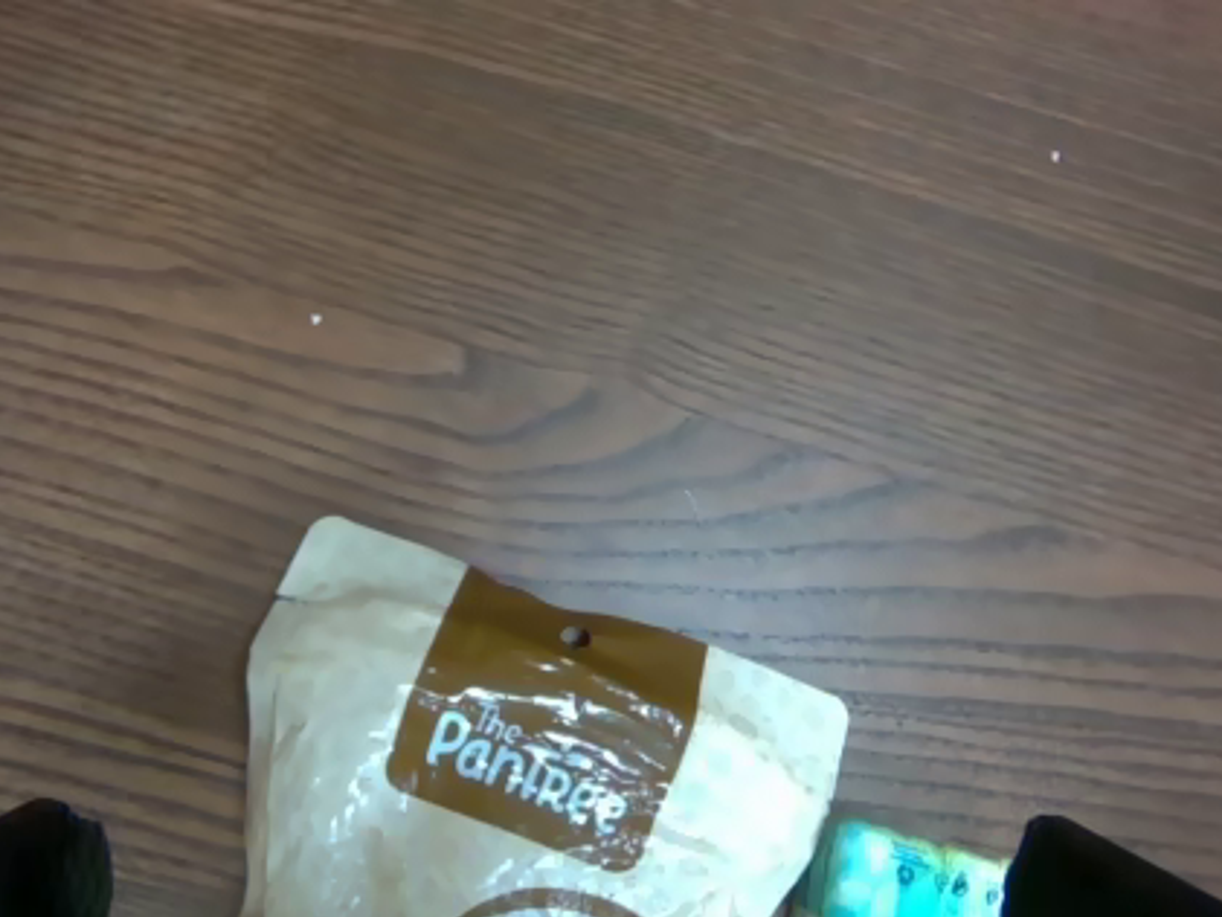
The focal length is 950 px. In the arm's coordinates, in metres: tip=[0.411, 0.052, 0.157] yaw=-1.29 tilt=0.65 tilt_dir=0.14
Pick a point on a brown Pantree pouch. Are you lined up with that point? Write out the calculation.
Brown Pantree pouch: at (541, 779)
Spot straight below the gripper: (486, 766)
Gap right in the picture ~ 0.014 m
Gap up in the picture ~ -0.003 m
Picture right, in the arm's axes = (cos(yaw), sin(yaw)) = (cos(-1.29), sin(-1.29)) = (0.277, -0.961)
Picture up, in the arm's axes = (-sin(yaw), cos(yaw)) = (0.961, 0.277)
Move = gap right * picture right + gap up * picture up = 0.014 * (0.277, -0.961) + (-0.003) * (0.961, 0.277) = (0.001, -0.014) m
New position = tip + move = (0.411, 0.052) + (0.001, -0.014) = (0.412, 0.038) m
Distance to move = sqrt(0.001**2 + (-0.014)**2) = 0.014 m
Lined up (within 0.02 m)? 0.014 < 0.02, so yes
